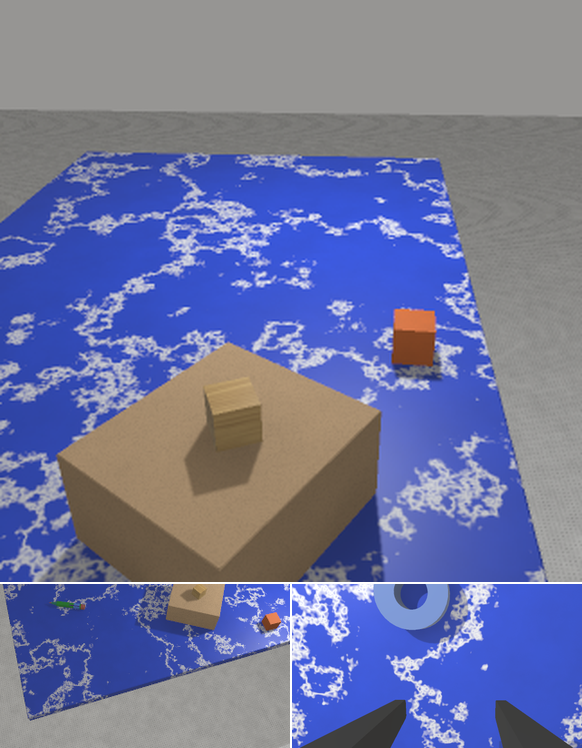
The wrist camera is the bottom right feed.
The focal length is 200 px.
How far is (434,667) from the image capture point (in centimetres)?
22.4

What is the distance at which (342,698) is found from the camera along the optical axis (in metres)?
0.248

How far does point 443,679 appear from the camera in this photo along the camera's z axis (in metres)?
0.225

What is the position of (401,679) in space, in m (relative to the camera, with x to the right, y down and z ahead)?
(-0.039, 0.015, 0.232)

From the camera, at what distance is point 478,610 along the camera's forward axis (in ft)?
0.668

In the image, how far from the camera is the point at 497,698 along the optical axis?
0.220 m

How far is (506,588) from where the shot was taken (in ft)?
0.638

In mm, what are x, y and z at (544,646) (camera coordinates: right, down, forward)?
(114, -20, 200)

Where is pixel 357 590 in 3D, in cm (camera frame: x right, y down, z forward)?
(-8.0, -7.8, 21.9)

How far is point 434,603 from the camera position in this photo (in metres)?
0.191

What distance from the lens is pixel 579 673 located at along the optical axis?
0.656 ft

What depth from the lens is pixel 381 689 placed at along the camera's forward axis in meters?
0.239
